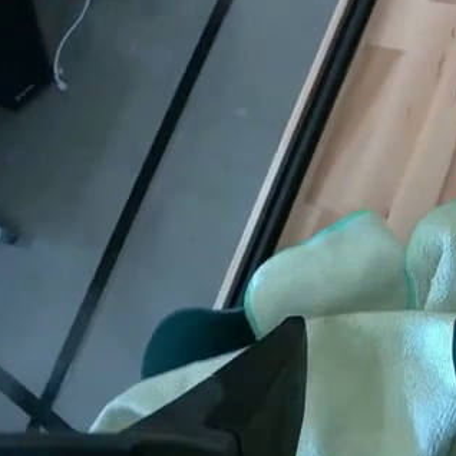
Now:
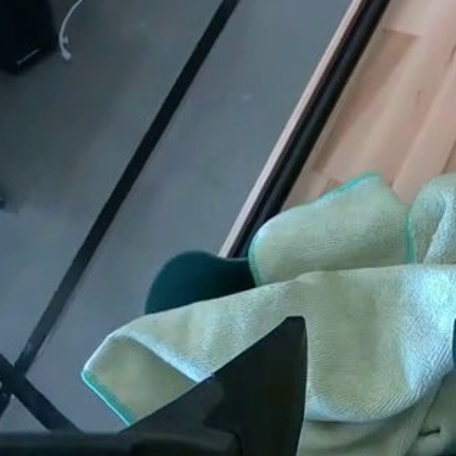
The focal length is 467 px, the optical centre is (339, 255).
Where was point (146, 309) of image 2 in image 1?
[144, 370]
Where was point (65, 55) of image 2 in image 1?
[61, 86]
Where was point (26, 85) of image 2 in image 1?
[26, 119]
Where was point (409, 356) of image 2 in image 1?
[417, 414]
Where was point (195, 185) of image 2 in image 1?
[200, 205]
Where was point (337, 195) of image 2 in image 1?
[330, 235]
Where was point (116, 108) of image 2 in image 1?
[115, 134]
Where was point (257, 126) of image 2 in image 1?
[255, 140]
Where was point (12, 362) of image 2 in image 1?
[38, 394]
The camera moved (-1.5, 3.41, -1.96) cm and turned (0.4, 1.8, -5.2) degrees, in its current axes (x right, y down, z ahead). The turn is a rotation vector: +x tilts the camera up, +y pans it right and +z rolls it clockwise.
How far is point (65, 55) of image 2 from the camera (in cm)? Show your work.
In image 1: (61, 86)
Lens distortion: small
Without the rotation = (61, 86) rotated by (-0.4, -1.8, 5.2) degrees = (58, 61)
Parallax in x = 58 - 65 = -7 px, too small to triangulate
Estimated depth: about 201.1 cm
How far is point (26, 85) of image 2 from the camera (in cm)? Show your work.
In image 1: (26, 119)
Lens distortion: too large to triangulate
Estimated depth: about 204.6 cm
